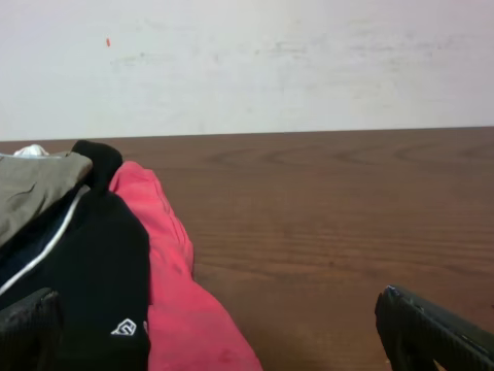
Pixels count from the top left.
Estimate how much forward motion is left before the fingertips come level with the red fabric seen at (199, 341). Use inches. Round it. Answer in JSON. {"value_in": 4}
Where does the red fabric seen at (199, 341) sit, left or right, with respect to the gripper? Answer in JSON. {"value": "left"}
